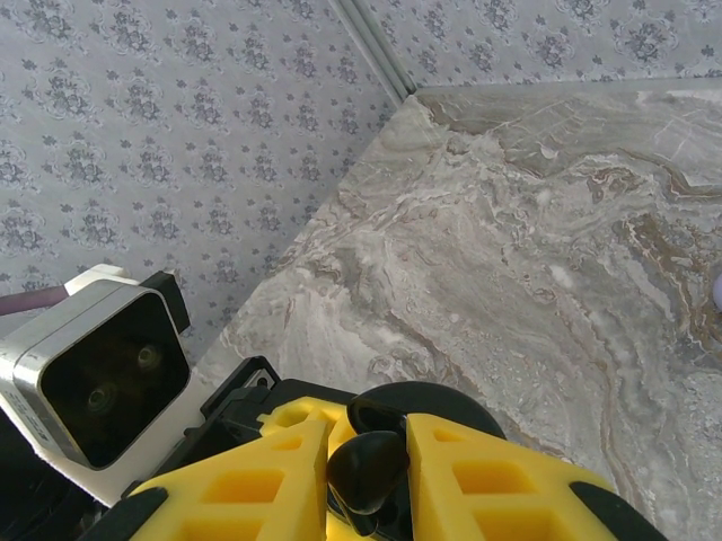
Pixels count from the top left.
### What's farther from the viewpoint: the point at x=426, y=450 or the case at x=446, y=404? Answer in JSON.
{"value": "case at x=446, y=404"}

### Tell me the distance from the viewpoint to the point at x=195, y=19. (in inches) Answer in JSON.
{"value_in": 23.5}

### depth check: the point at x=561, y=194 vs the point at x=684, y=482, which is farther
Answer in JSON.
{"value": "point at x=561, y=194"}

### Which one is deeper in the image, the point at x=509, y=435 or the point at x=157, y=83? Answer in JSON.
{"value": "point at x=157, y=83"}

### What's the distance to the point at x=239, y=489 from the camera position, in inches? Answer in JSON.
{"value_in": 2.8}

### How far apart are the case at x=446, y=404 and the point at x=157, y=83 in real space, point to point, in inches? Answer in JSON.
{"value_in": 24.9}

